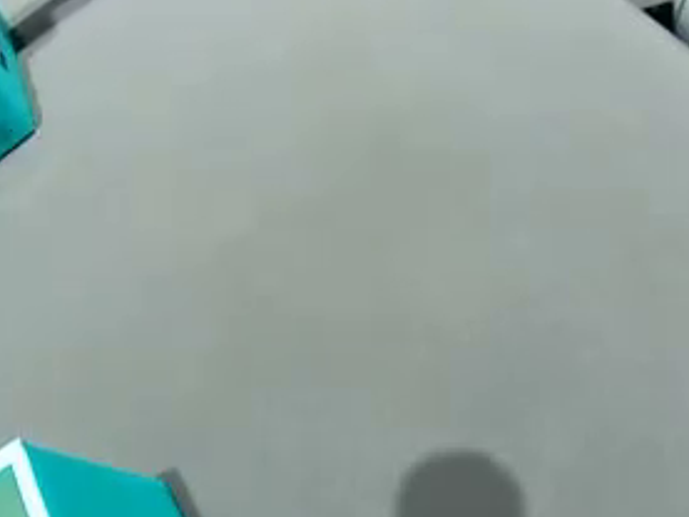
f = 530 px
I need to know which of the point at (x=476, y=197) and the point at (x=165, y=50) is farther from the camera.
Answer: The point at (x=165, y=50).
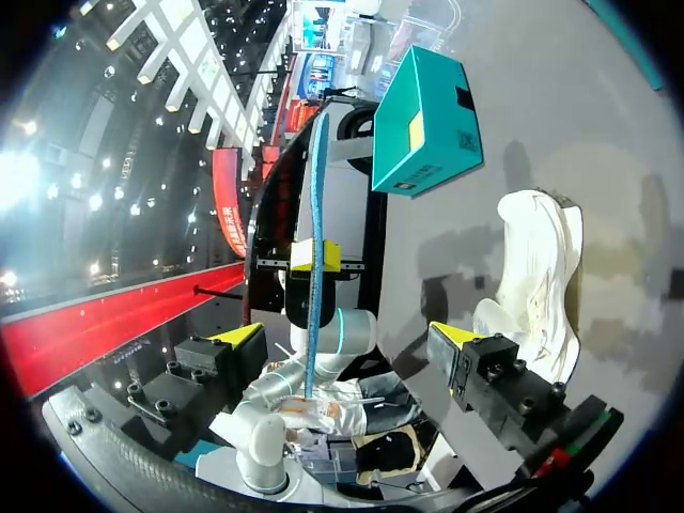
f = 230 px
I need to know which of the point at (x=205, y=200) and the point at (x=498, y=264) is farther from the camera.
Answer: The point at (x=205, y=200).
